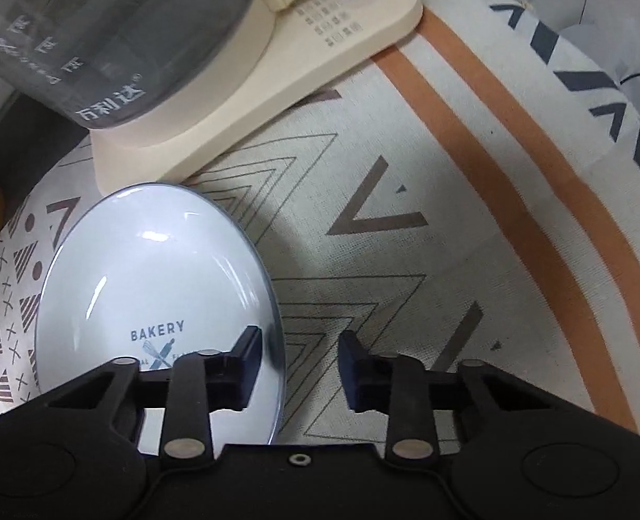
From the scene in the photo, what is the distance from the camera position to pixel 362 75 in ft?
0.61

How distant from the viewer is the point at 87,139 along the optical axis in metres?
0.24

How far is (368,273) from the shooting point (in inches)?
6.54

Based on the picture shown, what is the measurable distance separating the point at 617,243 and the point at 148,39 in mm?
213

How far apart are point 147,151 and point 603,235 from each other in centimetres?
22.8

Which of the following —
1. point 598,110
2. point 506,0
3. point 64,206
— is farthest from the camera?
point 64,206

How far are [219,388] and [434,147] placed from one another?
138mm

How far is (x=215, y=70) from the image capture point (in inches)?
6.28

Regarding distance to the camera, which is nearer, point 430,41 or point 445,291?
point 445,291

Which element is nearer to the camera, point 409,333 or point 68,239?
point 409,333

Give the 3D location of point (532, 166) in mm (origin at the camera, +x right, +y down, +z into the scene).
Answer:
(96, -41, 152)

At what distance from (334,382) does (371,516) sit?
4.63 inches

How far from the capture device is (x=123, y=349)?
0.647 feet

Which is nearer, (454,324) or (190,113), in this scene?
(454,324)

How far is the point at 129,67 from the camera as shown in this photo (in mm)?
131

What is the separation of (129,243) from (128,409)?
140 mm

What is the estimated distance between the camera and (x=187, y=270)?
18.7 cm

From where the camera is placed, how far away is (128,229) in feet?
0.62

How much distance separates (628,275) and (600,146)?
0.06 m

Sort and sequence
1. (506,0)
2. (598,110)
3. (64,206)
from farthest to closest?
(64,206), (506,0), (598,110)

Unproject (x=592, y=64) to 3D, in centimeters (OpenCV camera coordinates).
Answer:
(14.7, -10.1, 14.8)

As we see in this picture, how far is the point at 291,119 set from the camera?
7.56 inches

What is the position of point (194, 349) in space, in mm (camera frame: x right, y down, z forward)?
(-62, 45, 181)
